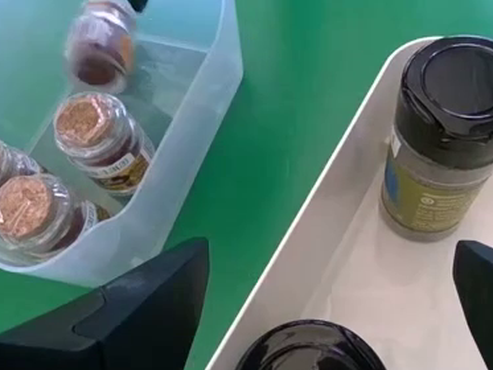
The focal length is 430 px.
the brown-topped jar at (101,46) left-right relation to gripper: left
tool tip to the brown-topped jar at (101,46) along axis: 8 inches
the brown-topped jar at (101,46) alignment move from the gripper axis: left: 5 inches / up: 2 inches
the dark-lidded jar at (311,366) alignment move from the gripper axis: left: 0 inches / down: 1 inch
